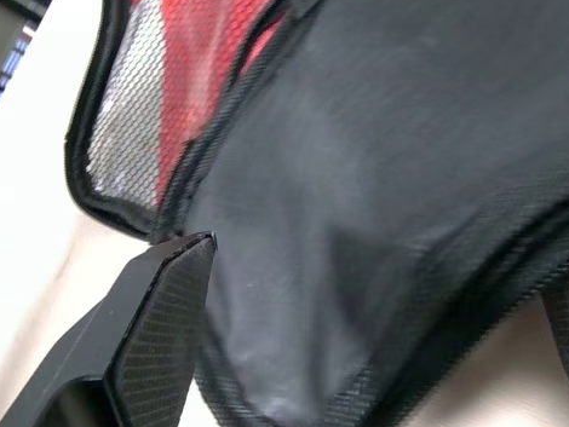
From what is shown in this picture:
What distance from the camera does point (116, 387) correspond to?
0.062 m

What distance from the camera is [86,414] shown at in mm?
62

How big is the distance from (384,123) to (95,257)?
0.188m

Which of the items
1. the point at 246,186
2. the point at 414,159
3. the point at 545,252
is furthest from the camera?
the point at 246,186

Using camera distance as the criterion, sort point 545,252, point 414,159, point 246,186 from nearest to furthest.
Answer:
point 545,252 < point 414,159 < point 246,186

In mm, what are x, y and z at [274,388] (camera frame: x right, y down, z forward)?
(-3, 46, 128)

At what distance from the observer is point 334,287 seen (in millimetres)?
125

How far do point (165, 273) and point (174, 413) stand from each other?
0.023m

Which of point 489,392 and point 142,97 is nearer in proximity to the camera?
point 489,392

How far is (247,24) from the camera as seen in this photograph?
0.201 metres

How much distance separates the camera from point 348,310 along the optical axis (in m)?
0.118

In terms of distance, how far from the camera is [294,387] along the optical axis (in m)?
0.123

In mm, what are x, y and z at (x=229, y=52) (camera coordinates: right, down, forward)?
(-23, -69, 207)

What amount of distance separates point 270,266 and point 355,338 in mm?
43

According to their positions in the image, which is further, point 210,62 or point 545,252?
point 210,62

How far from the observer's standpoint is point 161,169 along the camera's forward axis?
23.1 cm

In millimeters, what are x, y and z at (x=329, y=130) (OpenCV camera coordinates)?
(14, -26, 146)

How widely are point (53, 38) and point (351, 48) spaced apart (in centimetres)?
42.0

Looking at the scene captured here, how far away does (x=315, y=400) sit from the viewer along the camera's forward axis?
116 mm

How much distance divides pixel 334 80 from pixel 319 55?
0.052ft

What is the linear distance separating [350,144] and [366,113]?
1.1cm

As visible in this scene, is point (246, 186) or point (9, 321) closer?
point (246, 186)

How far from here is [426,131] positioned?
4.81 inches
